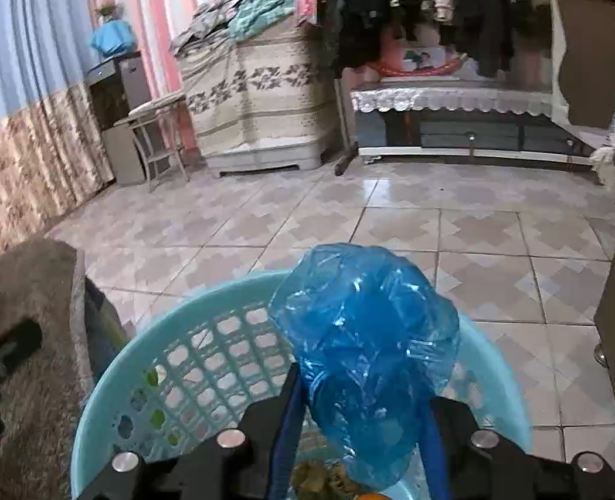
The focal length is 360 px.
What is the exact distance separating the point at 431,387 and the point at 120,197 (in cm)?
273.3

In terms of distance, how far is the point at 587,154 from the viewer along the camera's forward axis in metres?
1.371

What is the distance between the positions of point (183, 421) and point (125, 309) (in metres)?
1.072

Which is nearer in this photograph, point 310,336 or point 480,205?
point 310,336

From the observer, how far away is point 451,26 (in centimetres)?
132.8

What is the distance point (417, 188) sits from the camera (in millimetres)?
1515

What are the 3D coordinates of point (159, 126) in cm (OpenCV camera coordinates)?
(-110.0, -90.7, 239.2)

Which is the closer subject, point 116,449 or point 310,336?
point 310,336

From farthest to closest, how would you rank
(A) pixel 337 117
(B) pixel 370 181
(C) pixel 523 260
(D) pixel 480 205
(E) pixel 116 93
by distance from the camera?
(E) pixel 116 93, (A) pixel 337 117, (B) pixel 370 181, (D) pixel 480 205, (C) pixel 523 260

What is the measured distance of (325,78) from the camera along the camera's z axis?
5.840 feet

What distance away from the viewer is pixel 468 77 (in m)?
1.660

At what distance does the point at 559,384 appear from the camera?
23.36 inches

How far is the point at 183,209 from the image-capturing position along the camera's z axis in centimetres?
182.2

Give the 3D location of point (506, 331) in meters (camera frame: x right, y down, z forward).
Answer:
(0.475, 0.193, 0.756)

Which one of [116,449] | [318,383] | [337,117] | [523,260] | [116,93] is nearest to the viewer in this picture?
[318,383]

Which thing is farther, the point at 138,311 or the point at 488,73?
the point at 488,73

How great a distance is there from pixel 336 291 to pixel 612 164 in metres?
0.628

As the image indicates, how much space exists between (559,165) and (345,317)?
6.255 feet

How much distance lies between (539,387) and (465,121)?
4.459ft

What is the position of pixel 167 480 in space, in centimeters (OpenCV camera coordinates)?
(-3.2, 4.8, 6.2)

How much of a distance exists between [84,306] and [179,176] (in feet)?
7.213

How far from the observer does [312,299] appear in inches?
4.25

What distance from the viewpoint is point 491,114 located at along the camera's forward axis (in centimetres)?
149.8
